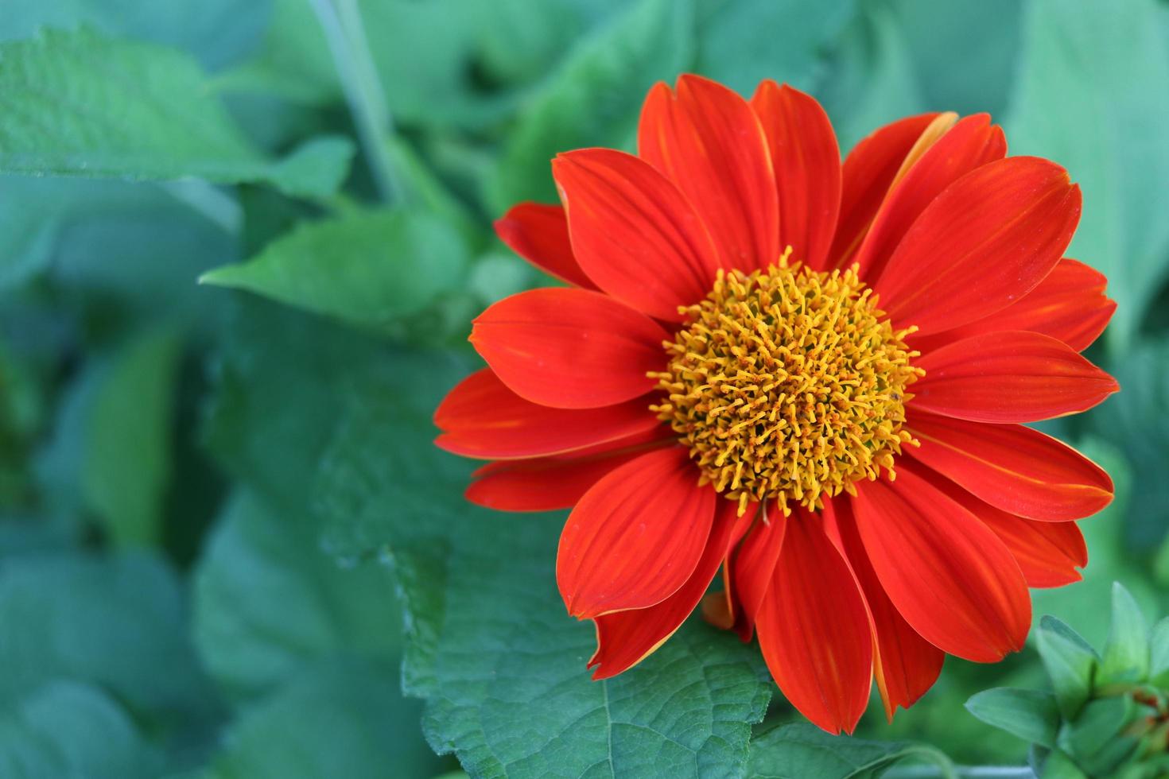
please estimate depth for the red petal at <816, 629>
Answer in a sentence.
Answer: As far as I can tell, the red petal at <816, 629> is 15.6 centimetres from the camera.
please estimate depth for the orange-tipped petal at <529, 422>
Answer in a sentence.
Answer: As far as I can tell, the orange-tipped petal at <529, 422> is 16.4 centimetres from the camera.
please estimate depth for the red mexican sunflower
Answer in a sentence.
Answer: As far as I can tell, the red mexican sunflower is 16.5 centimetres from the camera.
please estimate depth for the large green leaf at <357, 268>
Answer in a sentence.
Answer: As far as I can tell, the large green leaf at <357, 268> is 20.0 centimetres from the camera.
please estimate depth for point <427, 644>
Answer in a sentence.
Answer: As far as I can tell, point <427, 644> is 16.5 centimetres from the camera.
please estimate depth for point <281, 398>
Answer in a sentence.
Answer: As far as I can tell, point <281, 398> is 22.4 centimetres from the camera.
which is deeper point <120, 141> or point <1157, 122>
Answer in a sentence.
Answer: Between point <120, 141> and point <1157, 122>, the greater distance from the camera belongs to point <1157, 122>.
